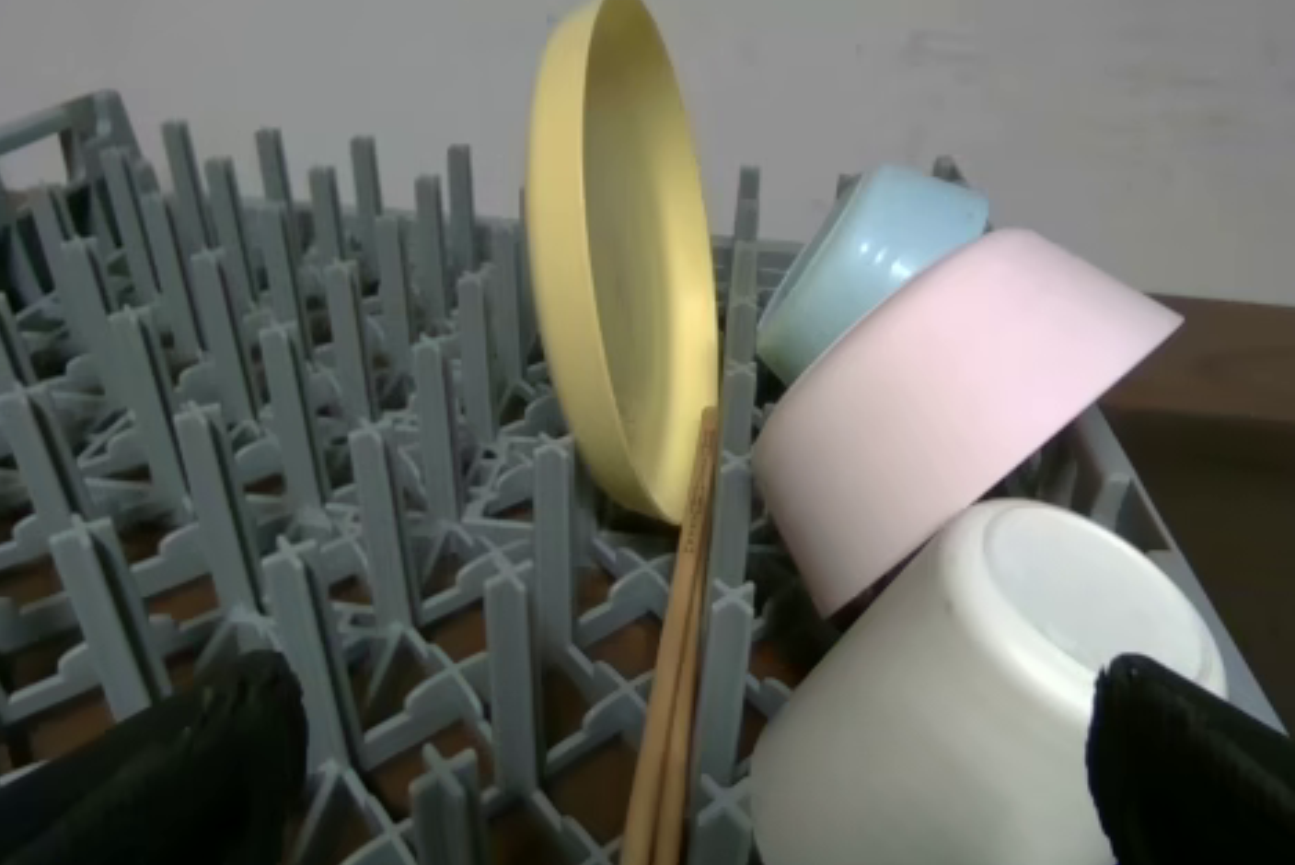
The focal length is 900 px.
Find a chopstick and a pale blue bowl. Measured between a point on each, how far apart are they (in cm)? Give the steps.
Chopstick: pixel (675, 661), depth ≈ 26.0 cm
Pale blue bowl: pixel (904, 219), depth ≈ 34.8 cm
Offset across the image ≈ 16.9 cm
Depth offset = 34.8 - 26.0 = 8.8 cm
Distance = sqrt(offset across the image^2 + depth offset^2) = sqrt(16.9^2 + 8.8^2) = 19.1 cm
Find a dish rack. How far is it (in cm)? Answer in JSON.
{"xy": [186, 446], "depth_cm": 26.3}
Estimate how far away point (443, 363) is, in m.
0.309
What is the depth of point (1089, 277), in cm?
21.2
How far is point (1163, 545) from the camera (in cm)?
22.5
